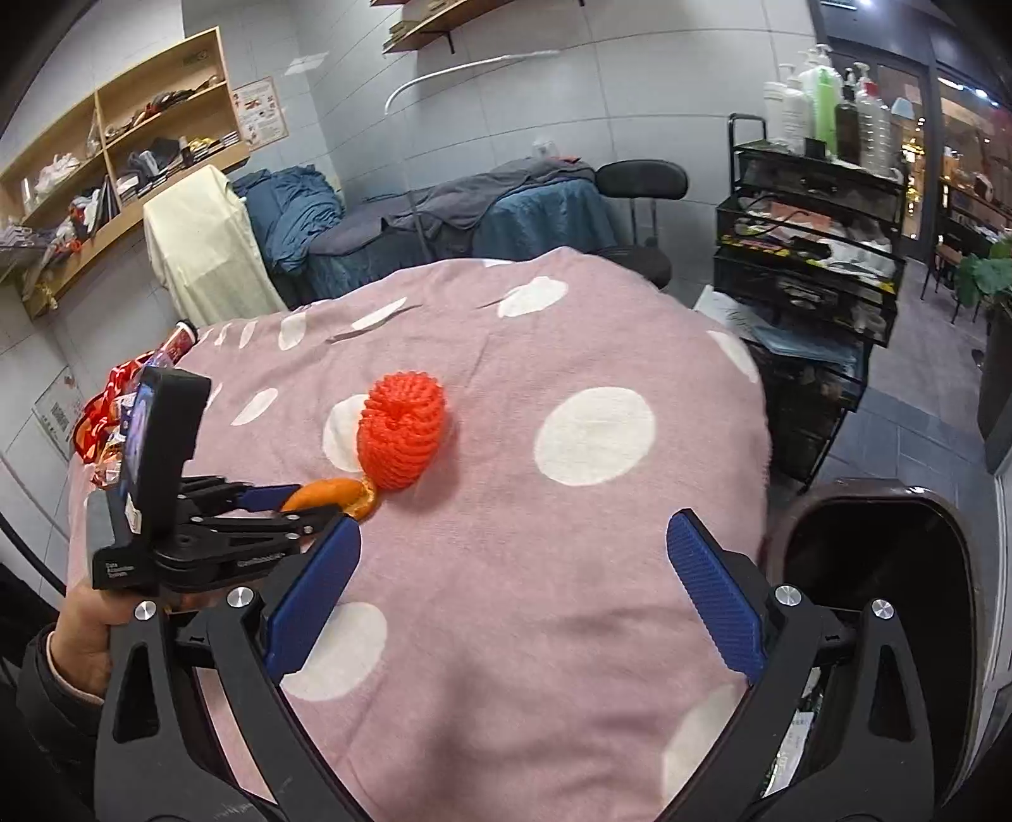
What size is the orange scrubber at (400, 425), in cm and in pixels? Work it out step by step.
Actual size ≈ 8.0 cm
Edge pixels: (386, 488), (413, 372)
Size in pixels = √((413 − 386)² + (488 − 372)²) = 119 px
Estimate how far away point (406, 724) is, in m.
0.113
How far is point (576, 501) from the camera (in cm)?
18.8
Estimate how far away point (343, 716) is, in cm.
11.7
